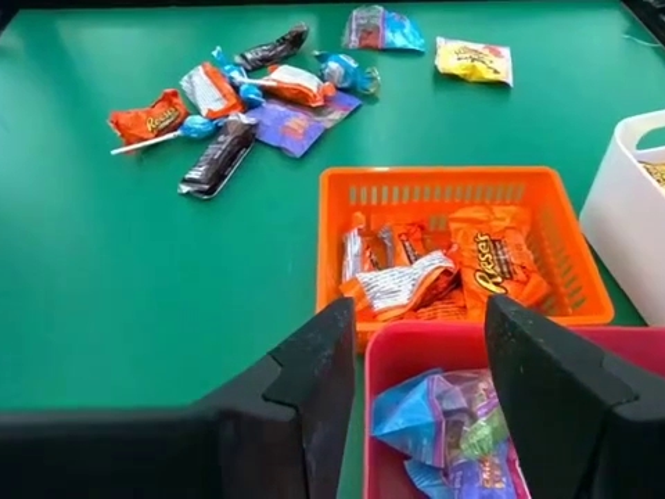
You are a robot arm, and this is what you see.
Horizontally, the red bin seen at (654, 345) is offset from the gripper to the right.
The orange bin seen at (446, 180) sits twenty centimetres from the gripper's fingertips.
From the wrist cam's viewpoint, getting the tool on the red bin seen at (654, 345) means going down.
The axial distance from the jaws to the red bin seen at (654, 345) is ten centimetres.
